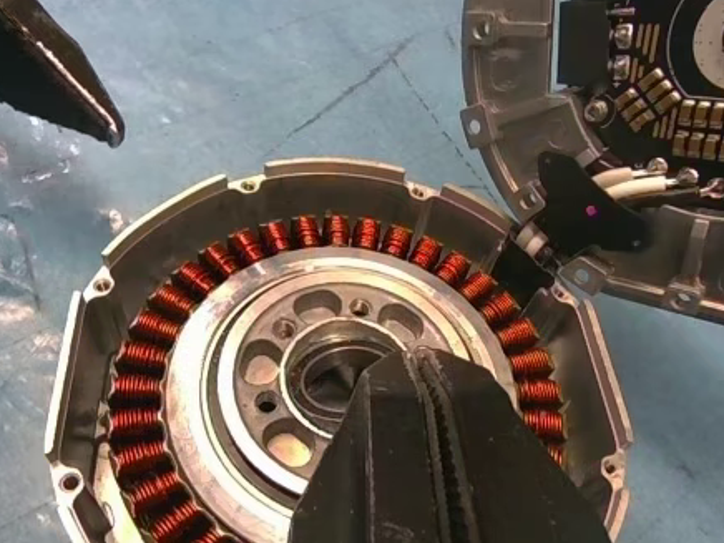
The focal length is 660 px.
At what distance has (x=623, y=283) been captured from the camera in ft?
0.393

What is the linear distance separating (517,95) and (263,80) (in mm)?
107

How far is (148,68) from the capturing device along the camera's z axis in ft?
0.675

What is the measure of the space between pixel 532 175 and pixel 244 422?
72mm

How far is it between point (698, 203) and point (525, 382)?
0.043 m

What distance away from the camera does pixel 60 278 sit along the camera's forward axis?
158 mm

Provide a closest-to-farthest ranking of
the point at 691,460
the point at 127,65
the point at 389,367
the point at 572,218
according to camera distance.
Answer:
1. the point at 389,367
2. the point at 572,218
3. the point at 691,460
4. the point at 127,65

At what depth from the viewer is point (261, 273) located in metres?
0.128

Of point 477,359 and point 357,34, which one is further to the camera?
point 357,34

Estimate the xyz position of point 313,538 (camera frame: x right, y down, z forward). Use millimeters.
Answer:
(-5, 26, 63)

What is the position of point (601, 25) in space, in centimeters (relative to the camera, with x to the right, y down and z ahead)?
(4.1, -4.2, 11.3)

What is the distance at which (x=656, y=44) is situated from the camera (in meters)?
0.109

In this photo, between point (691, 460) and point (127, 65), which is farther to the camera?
point (127, 65)

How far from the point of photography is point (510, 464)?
0.069m

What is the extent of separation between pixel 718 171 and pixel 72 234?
0.477 feet

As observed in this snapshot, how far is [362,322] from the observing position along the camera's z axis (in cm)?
12.5

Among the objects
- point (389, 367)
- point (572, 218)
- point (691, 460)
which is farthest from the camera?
point (691, 460)

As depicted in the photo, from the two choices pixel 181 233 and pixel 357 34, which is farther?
pixel 357 34

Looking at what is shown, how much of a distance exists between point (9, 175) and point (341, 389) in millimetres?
117

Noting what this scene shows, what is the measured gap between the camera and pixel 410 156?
196mm

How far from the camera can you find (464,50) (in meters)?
0.128

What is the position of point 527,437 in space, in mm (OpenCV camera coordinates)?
(19, 19, 74)

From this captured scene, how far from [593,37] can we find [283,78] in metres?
0.118
